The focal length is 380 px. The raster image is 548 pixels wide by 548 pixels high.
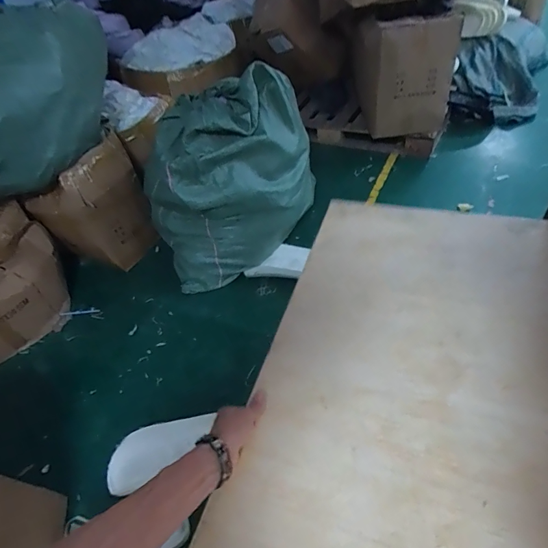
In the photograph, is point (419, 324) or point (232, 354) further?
point (232, 354)

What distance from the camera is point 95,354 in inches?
61.40

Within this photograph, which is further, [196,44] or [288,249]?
[196,44]

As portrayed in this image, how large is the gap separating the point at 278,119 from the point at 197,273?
71.6 centimetres

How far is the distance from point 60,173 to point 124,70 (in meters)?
1.144

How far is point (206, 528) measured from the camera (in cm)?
47.7

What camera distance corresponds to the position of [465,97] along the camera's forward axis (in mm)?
2384

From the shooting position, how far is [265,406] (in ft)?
1.916

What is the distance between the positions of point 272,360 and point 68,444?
1.116 metres

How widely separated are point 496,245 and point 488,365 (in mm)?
301

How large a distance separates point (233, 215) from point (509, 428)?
1156mm

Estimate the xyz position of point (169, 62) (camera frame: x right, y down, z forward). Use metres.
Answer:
(-0.617, -1.252, 2.250)

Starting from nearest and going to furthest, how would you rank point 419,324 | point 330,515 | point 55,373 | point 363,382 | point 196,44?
point 330,515
point 363,382
point 419,324
point 55,373
point 196,44

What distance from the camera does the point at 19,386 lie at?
1.534 metres

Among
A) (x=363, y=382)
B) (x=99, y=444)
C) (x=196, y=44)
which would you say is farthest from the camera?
(x=196, y=44)

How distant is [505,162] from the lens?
2.109m

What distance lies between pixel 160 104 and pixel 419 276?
1711 mm

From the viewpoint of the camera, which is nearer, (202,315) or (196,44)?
(202,315)

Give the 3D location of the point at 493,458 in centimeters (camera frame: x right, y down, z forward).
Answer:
(29.7, 25.0, 51.3)

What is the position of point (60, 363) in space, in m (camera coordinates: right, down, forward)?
(-0.881, 0.371, 1.569)

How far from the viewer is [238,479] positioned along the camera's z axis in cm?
51.2

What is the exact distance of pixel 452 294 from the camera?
72.7 cm

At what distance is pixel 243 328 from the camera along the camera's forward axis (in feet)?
5.137
